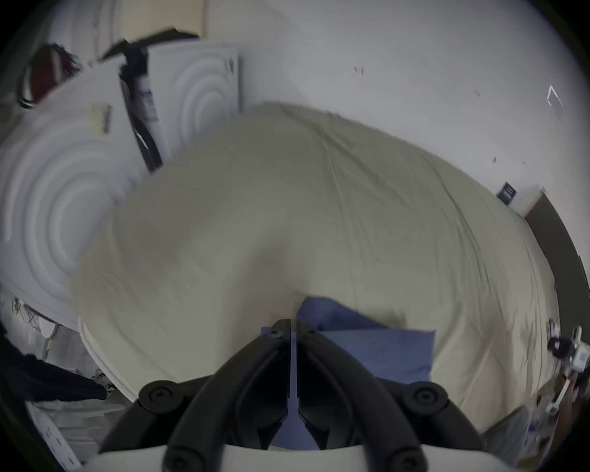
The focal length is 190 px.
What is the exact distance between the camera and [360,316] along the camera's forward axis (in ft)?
0.876

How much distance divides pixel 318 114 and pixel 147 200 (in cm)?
80.0

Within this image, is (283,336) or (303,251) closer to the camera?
(283,336)

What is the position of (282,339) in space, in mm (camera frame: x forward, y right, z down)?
(85, -6, 53)

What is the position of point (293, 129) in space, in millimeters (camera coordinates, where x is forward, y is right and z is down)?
(562, -5, -360)

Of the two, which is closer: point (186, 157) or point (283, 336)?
point (283, 336)

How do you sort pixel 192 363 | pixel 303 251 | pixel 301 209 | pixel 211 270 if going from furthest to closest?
1. pixel 301 209
2. pixel 303 251
3. pixel 211 270
4. pixel 192 363

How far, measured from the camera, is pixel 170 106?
43.3 cm

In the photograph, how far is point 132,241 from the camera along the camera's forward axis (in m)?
0.235

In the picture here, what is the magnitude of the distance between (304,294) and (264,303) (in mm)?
61

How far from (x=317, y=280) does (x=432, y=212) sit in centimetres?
53.4

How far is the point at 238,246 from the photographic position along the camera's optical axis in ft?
0.935

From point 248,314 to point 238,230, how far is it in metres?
0.137

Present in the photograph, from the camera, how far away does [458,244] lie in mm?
485

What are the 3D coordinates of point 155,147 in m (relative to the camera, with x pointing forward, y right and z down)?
(0.477, -0.485, -0.313)

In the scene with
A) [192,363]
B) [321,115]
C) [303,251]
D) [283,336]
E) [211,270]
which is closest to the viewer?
[283,336]

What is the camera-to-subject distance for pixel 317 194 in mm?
402

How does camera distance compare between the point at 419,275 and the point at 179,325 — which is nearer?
the point at 179,325

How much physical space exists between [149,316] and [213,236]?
160mm

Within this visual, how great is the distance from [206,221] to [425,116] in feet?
3.629

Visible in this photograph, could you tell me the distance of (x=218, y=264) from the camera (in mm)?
262

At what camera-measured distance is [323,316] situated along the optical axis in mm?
250

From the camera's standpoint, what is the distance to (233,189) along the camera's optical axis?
0.347m
